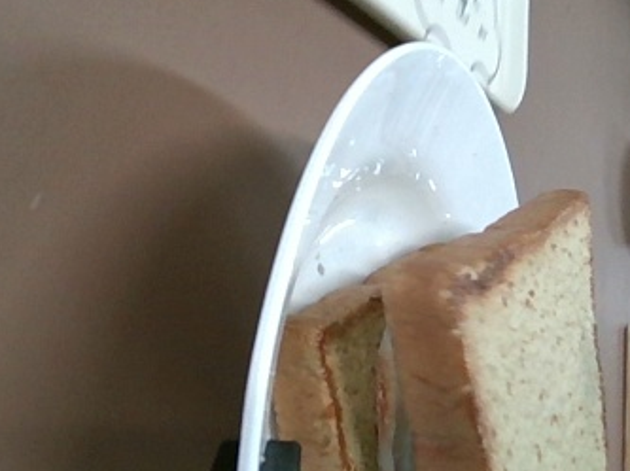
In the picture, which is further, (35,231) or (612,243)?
(612,243)

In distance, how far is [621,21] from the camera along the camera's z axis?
0.75 meters

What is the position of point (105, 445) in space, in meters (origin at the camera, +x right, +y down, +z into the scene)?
(-0.058, 0.057, 0.201)

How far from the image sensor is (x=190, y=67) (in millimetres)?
230

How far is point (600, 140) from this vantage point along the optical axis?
2.169 ft

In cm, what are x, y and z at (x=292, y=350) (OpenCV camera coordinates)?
(-0.5, 2.7, 17.4)

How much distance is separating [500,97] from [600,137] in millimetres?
294

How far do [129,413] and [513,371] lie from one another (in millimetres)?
106

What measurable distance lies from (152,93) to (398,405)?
115 millimetres

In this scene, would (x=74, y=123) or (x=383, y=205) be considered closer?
(x=74, y=123)

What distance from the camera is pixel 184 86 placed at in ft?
0.75

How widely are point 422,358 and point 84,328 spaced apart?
0.09 metres

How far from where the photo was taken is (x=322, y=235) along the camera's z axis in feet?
0.67

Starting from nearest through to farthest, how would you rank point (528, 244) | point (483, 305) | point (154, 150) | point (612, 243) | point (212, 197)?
point (483, 305)
point (528, 244)
point (154, 150)
point (212, 197)
point (612, 243)

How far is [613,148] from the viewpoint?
27.63 inches

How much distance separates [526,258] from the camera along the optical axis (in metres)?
0.19

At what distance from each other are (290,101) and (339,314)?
0.12 metres

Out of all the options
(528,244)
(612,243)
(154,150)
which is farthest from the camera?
(612,243)

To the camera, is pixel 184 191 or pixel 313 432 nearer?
pixel 313 432

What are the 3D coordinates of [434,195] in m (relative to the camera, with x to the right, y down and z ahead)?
(0.039, -0.013, 0.243)

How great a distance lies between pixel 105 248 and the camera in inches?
7.95

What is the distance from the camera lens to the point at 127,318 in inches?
8.20

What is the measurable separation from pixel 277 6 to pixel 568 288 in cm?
14.3
